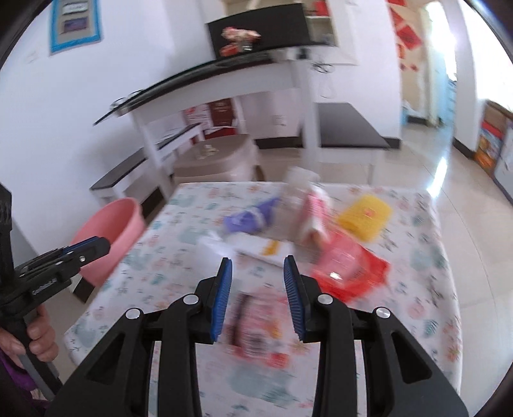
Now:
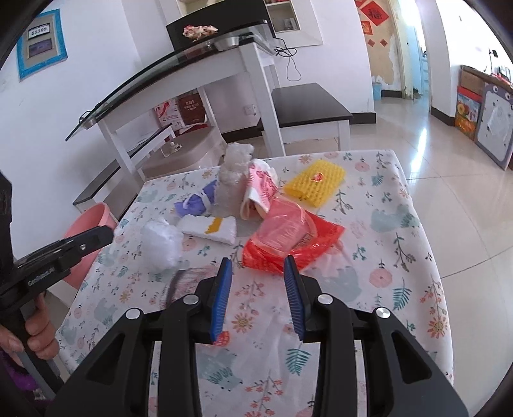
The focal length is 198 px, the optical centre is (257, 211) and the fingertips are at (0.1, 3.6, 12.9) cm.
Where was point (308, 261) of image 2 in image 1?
[360, 293]
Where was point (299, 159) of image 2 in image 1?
[349, 190]
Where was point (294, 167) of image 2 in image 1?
[344, 197]
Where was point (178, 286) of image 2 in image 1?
[246, 312]
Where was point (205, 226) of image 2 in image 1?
[259, 247]
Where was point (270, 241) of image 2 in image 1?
[329, 271]
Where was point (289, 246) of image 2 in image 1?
[345, 278]
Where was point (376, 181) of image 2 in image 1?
[416, 222]
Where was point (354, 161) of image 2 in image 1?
[397, 199]
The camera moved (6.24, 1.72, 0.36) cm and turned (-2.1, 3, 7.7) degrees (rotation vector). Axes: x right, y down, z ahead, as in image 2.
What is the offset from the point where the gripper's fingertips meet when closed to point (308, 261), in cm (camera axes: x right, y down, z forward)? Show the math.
In image 1: (360, 293)
Lens distortion: too large to triangulate
Depth by eye ≈ 18.2 cm
Right of the camera ≈ 4.9 cm
Down from the camera ≈ 4.8 cm
From the fingertips = (right, down, depth) - fingertips = (4.9, 4.8, 18.2) - (0.1, 3.6, 12.9) = (4.8, 1.2, 5.3) cm
Would the fingertips close on that exact spot? no
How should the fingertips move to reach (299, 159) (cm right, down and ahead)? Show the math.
In image 1: (349, 190)
Lens distortion: too large to triangulate
Depth by eye ≈ 30.8 cm
Right of the camera ≈ 6.9 cm
Down from the camera ≈ -8.4 cm
From the fingertips = (right, down, depth) - fingertips = (6.9, -8.4, 30.8) - (0.1, 3.6, 12.9) = (6.8, -12.0, 17.9) cm
Would the fingertips close on that exact spot? no
